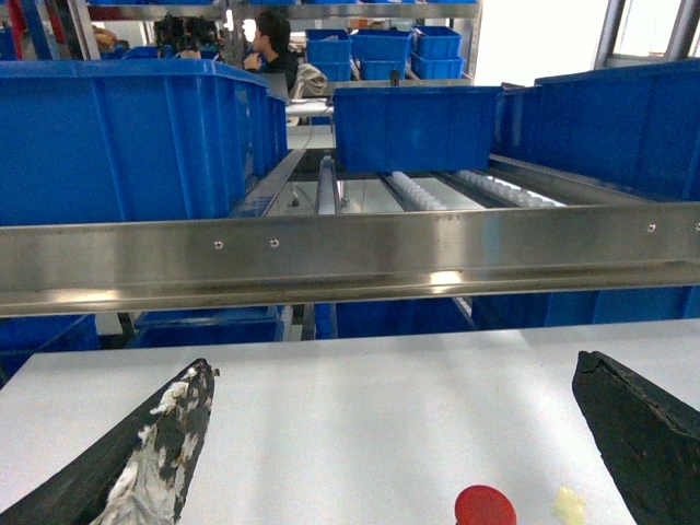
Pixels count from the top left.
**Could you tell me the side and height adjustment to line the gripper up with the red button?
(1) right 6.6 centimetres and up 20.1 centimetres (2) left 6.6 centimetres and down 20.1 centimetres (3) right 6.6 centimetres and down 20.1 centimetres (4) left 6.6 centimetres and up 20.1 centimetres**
3

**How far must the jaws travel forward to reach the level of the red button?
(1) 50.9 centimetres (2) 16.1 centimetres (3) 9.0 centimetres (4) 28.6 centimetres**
3

